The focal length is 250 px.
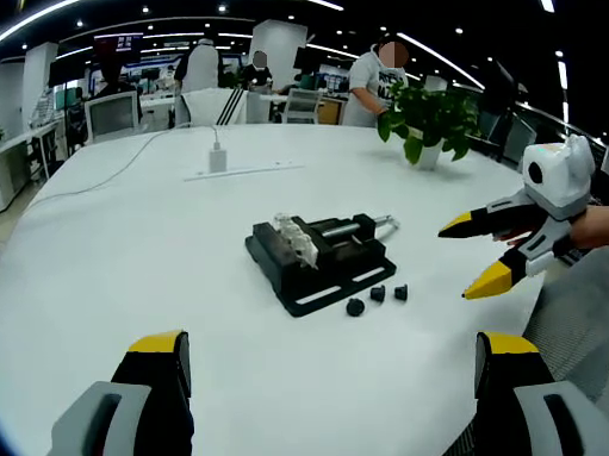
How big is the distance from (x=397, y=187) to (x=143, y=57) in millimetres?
6424

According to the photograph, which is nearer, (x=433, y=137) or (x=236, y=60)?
(x=433, y=137)

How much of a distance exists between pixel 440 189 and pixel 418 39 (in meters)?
5.230

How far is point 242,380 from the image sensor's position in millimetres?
171

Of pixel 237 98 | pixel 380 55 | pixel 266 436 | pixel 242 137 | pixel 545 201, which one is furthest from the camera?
pixel 380 55

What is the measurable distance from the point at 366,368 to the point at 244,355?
4.13 inches

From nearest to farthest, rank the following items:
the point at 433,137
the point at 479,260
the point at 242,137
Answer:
1. the point at 479,260
2. the point at 433,137
3. the point at 242,137

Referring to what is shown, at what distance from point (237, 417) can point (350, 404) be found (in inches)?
3.44

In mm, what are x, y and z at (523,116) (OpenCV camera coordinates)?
(4314, -2299, 3236)

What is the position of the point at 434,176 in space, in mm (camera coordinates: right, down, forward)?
(415, -168, 725)

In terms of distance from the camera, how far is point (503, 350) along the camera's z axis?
0.067 meters

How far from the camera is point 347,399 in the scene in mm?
163

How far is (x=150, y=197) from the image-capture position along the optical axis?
1.358 feet

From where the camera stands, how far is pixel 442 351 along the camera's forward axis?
201 mm

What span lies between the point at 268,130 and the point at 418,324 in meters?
0.991

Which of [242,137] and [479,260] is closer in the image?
[479,260]

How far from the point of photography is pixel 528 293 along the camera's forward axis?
27.4 centimetres

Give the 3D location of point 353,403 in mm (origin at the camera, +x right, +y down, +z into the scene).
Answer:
(35, 137, 160)

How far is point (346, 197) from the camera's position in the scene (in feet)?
1.624

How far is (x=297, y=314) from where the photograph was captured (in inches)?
9.16

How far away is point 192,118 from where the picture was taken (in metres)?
0.999

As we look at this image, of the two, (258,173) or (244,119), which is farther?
(244,119)

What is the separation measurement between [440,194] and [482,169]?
74.7 cm
